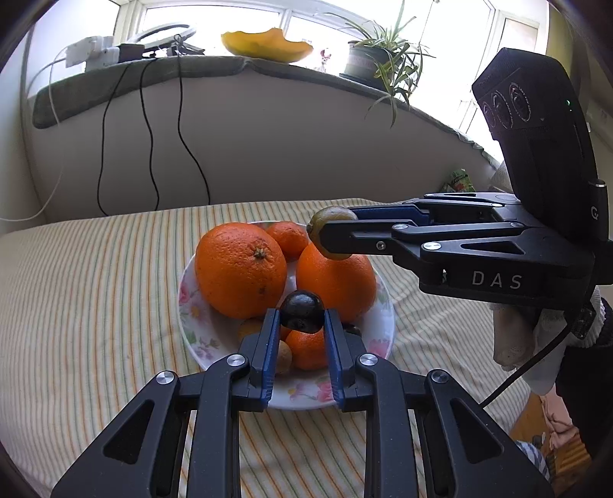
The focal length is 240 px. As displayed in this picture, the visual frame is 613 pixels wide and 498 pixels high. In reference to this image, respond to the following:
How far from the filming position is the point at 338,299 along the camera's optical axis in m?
0.159

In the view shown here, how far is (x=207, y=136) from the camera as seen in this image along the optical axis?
0.351 metres

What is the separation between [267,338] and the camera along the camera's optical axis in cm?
9.1

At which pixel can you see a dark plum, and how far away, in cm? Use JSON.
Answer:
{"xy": [301, 315], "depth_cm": 11.3}

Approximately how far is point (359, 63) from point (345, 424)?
0.625 m

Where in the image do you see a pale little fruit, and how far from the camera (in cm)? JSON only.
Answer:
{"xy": [284, 358], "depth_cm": 13.5}

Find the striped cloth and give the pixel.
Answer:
[95, 287]

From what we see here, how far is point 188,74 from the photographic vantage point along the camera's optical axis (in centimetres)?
25.5

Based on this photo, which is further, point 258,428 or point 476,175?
point 476,175

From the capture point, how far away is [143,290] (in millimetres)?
175

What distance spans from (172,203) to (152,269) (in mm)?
265

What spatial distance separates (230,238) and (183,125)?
302mm

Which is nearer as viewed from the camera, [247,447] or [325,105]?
[247,447]

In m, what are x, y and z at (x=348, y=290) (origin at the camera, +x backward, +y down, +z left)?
(-0.160, 0.025, -0.032)

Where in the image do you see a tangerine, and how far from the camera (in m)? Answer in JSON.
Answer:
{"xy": [288, 239], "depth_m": 0.196}

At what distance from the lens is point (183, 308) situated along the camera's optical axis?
0.146 meters

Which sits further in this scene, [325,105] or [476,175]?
[476,175]

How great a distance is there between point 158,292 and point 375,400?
0.632 ft

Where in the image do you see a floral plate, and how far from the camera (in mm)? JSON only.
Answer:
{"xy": [191, 306], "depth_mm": 153}

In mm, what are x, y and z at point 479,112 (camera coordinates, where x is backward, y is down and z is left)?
(-1250, -1175, -1468)

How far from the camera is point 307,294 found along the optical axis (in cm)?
12.1

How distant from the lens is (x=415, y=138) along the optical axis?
1.708 feet
